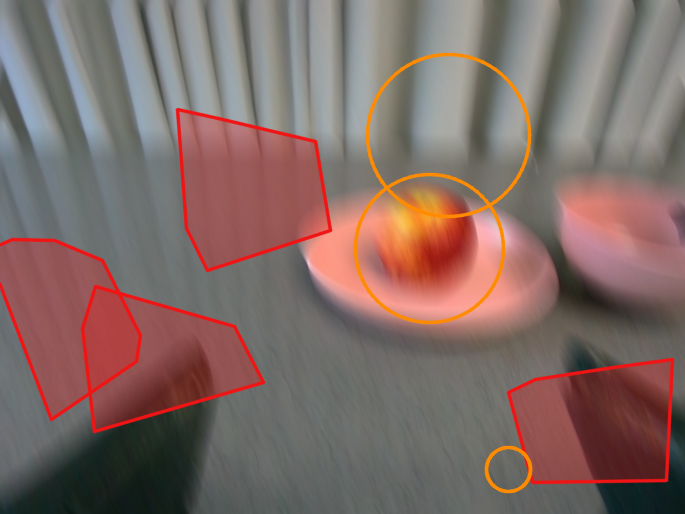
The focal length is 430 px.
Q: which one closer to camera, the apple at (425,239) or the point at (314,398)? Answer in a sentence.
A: The apple at (425,239) and the point at (314,398) differ in depth, and the closer of them is the point at (314,398).
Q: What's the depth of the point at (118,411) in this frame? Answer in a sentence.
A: Along the camera's viewing axis, the point at (118,411) is 7.6 cm out.
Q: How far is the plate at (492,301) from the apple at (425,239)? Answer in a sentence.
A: From the plate at (492,301) to the apple at (425,239) it is 7.6 cm.
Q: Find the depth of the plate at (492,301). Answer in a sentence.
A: In this image, the depth of the plate at (492,301) is roughly 31.9 cm.
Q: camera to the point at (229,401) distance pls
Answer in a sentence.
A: The depth of the point at (229,401) is 23.5 cm.
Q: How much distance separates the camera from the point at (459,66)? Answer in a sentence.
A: The point at (459,66) is at a depth of 64.9 cm.
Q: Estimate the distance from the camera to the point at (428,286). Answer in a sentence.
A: In camera coordinates, the point at (428,286) has a depth of 31.8 cm.
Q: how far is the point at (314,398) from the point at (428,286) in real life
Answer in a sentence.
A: Measured point to point, the point at (428,286) and the point at (314,398) are 12.8 cm apart.
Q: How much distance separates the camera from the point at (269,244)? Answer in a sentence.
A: The point at (269,244) is at a depth of 40.4 cm.
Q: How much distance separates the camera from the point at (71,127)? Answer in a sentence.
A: From the viewpoint of this photo, the point at (71,127) is 71.6 cm away.
